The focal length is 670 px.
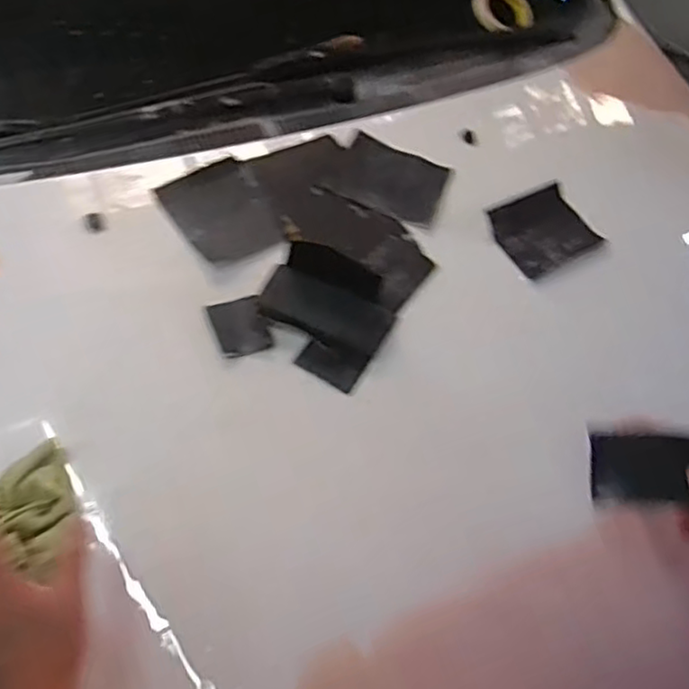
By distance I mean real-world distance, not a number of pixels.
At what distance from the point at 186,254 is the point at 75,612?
396mm

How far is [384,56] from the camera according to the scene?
1.01 meters

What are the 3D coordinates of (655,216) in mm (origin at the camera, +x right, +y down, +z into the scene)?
(535, -220, 1109)

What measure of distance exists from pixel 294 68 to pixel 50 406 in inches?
23.92

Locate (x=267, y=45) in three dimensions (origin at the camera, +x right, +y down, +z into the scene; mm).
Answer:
(-113, -442, 1002)

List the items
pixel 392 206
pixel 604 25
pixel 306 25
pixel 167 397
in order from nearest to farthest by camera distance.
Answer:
pixel 167 397, pixel 392 206, pixel 306 25, pixel 604 25

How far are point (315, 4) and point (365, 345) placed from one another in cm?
60.6

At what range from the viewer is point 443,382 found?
71.8 cm

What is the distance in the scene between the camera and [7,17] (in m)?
0.92

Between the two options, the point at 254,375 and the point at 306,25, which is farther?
the point at 306,25

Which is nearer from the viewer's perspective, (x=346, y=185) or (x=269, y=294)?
(x=269, y=294)

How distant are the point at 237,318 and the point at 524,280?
13.76 inches

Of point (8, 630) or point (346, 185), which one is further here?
point (346, 185)

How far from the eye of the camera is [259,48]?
1001 millimetres

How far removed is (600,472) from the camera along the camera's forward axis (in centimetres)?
57.8

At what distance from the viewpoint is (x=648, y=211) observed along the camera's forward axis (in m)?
1.11

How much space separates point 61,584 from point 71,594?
0.01 m

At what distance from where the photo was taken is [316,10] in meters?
1.02

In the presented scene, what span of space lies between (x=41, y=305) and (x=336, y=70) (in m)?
0.55

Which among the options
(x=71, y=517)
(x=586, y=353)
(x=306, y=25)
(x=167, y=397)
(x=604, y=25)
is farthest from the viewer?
(x=604, y=25)

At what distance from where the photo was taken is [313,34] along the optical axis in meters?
1.01

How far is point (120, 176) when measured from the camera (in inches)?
32.47

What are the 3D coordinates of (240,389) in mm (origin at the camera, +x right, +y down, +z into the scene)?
(-105, 46, 699)
